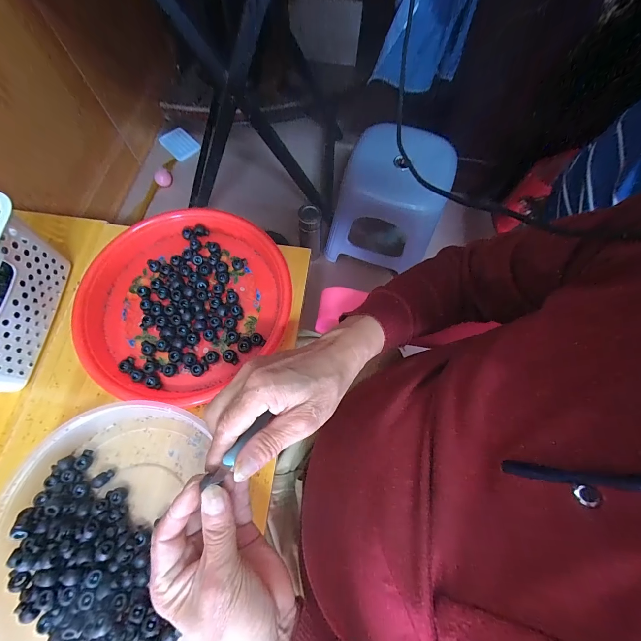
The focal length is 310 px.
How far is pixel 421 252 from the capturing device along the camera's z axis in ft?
2.948

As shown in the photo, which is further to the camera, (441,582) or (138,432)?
(138,432)

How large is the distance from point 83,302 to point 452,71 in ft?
2.606

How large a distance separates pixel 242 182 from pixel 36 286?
37.05 inches

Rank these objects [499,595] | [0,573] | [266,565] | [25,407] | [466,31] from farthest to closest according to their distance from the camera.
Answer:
1. [466,31]
2. [25,407]
3. [0,573]
4. [266,565]
5. [499,595]

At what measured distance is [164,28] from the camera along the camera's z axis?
31.16 inches

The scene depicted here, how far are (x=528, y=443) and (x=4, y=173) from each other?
1115 mm

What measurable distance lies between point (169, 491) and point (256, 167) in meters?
1.048

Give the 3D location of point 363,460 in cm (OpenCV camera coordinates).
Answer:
(3.8, 12.6, 27.7)

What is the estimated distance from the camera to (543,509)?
0.579ft

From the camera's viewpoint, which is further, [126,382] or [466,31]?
[466,31]

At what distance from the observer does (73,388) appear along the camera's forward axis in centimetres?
36.4

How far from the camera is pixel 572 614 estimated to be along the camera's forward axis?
0.150 m

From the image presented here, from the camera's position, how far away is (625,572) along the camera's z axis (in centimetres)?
14.1

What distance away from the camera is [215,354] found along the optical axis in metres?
0.363

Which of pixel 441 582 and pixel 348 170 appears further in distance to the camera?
pixel 348 170

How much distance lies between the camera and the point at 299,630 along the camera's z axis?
0.237 meters

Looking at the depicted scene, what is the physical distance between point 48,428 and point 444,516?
16.36 inches

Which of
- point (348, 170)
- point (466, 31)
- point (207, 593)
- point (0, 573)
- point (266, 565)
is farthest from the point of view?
point (348, 170)

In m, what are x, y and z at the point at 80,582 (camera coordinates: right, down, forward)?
(-0.219, 0.238, 0.279)

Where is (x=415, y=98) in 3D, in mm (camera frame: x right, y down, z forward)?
(211, -492, 680)

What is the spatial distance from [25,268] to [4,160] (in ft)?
2.082

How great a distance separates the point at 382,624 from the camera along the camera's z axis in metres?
0.224
